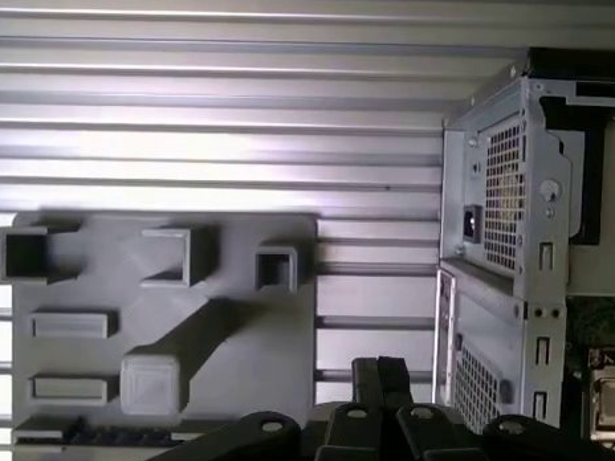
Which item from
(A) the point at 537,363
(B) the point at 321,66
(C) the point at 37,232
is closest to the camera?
(A) the point at 537,363

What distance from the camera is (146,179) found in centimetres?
38.6

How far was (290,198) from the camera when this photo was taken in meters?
0.380

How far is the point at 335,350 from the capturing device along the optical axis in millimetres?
383

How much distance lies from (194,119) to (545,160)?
0.257 metres

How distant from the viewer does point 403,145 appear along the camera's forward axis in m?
0.373

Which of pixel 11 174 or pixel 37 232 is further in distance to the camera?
pixel 11 174

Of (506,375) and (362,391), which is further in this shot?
(506,375)

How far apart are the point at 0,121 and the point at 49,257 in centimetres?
10.8

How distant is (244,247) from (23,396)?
0.636 feet

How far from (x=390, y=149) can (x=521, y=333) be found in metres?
0.196

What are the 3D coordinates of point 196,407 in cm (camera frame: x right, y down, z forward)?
(-7.9, 12.7, 38.4)

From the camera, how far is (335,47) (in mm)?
372

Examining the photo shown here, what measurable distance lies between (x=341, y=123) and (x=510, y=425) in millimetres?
293

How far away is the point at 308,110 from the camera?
0.376m

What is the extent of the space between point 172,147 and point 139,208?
0.050 m

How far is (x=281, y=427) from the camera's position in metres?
0.108

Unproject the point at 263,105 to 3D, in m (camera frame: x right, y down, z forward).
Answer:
(-0.032, -0.090, 0.377)

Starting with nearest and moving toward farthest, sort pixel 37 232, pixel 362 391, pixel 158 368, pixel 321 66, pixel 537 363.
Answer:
pixel 362 391, pixel 537 363, pixel 158 368, pixel 37 232, pixel 321 66

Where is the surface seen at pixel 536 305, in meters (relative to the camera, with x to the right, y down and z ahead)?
(0.091, 0.030, 0.204)

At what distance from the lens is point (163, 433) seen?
0.383 m

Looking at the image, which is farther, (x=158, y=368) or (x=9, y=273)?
(x=9, y=273)

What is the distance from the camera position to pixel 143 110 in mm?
383
